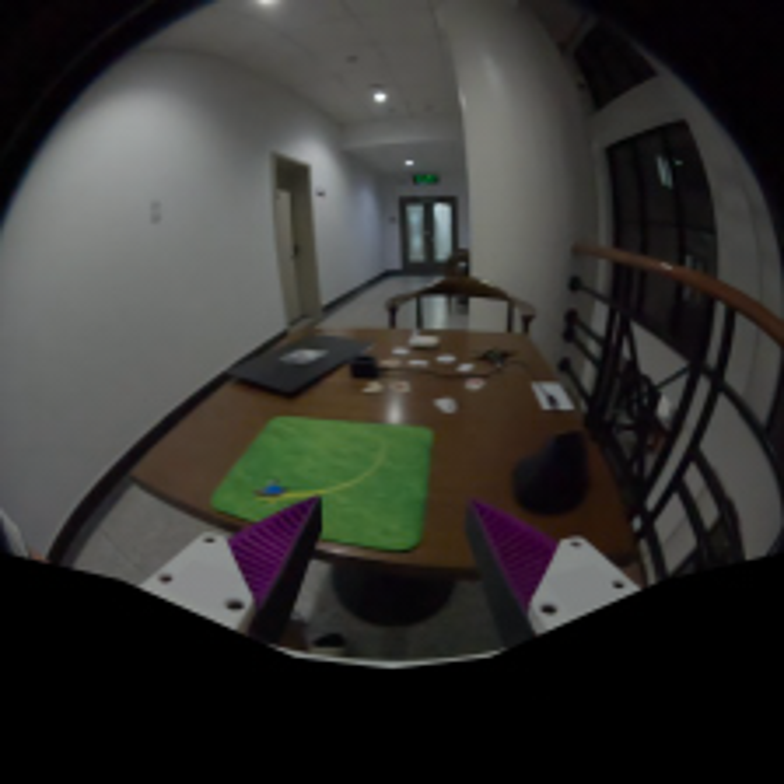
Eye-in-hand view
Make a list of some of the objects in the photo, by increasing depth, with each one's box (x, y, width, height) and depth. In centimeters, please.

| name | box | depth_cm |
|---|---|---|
| small white object | [140, 532, 116, 102] | 6.7 |
| small white object | [528, 539, 112, 95] | 6.9 |
| green mat | [210, 416, 224, 134] | 35.8 |
| small white object | [532, 382, 42, 28] | 53.8 |
| black box | [350, 357, 28, 21] | 60.3 |
| black laptop | [228, 336, 143, 60] | 65.8 |
| wooden chair | [385, 276, 151, 56] | 142.1 |

